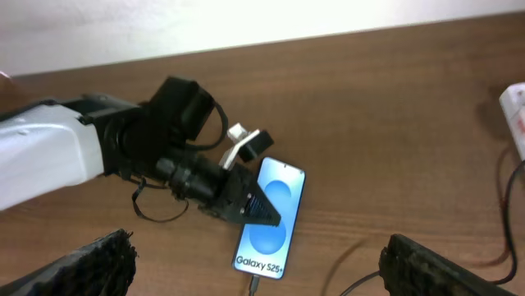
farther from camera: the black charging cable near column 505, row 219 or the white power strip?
white power strip
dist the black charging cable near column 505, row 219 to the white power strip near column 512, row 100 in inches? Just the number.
7.0
